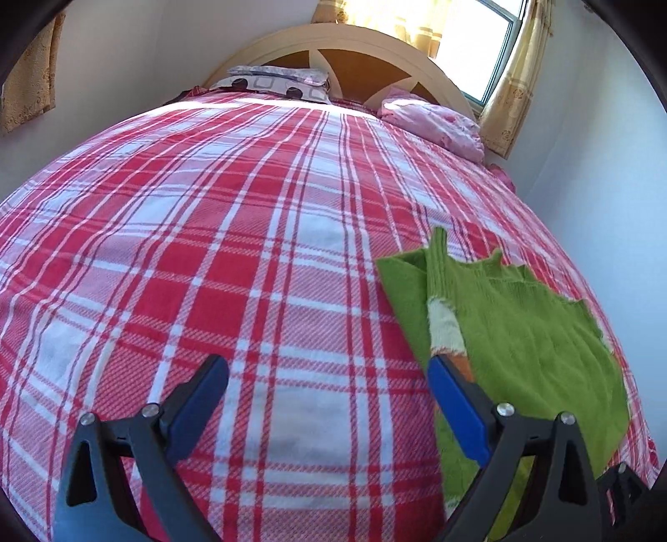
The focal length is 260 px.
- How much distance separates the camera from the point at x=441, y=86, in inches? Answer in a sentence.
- The picture puts the point at x=441, y=86 at a depth of 43 inches.
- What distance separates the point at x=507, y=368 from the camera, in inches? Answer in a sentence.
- Looking through the camera, the point at x=507, y=368 is about 6 inches away.
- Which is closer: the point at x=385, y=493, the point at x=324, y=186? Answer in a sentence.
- Comparing the point at x=385, y=493 with the point at x=324, y=186, the nearer to the camera is the point at x=385, y=493.
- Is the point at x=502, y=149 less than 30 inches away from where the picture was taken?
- no
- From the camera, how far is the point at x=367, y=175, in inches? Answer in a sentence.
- The picture puts the point at x=367, y=175 at a depth of 14 inches.
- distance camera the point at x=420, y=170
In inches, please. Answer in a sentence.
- From the look of it, the point at x=420, y=170 is 20 inches from the camera.
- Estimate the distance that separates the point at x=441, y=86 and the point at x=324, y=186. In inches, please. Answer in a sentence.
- As the crow flies, the point at x=441, y=86 to the point at x=324, y=186 is 60 inches.
